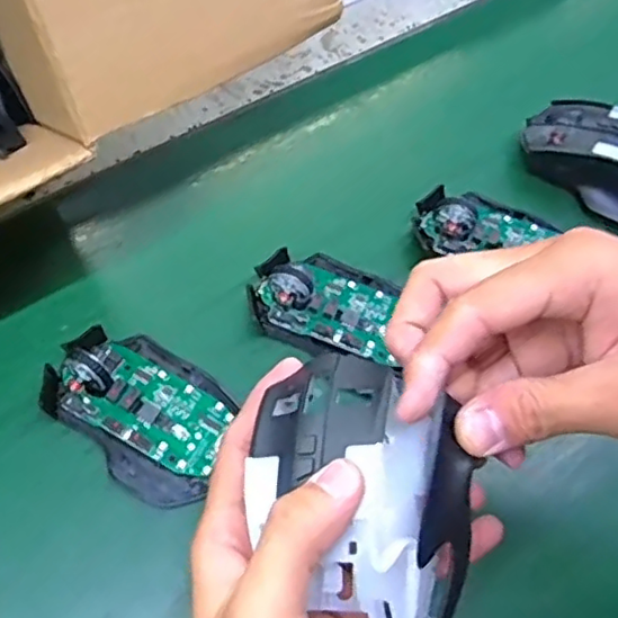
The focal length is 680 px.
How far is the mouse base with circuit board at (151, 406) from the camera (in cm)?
36.1
